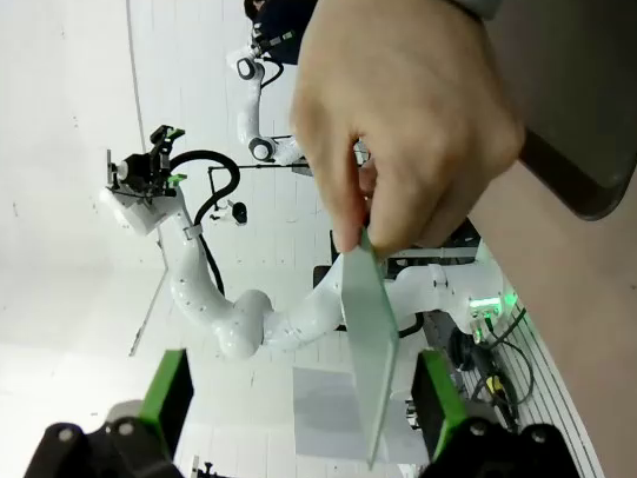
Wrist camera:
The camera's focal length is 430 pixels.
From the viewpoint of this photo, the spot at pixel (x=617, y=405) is 0.4 m away.
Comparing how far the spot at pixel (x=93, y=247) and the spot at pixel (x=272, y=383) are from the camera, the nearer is the spot at pixel (x=272, y=383).
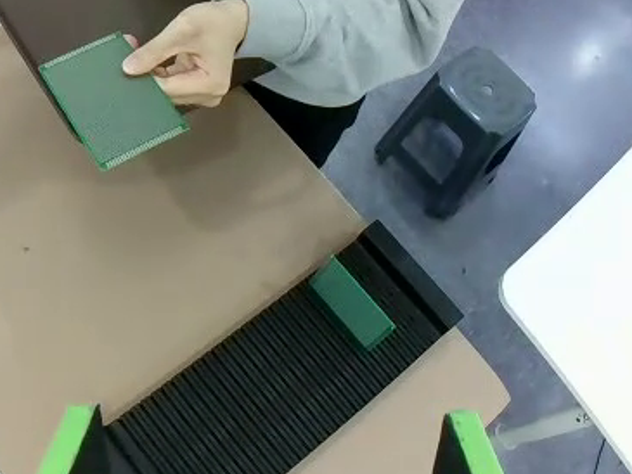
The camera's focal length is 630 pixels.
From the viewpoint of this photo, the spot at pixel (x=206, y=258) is 0.8 m away.
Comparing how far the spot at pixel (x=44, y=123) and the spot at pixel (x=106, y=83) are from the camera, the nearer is the spot at pixel (x=106, y=83).
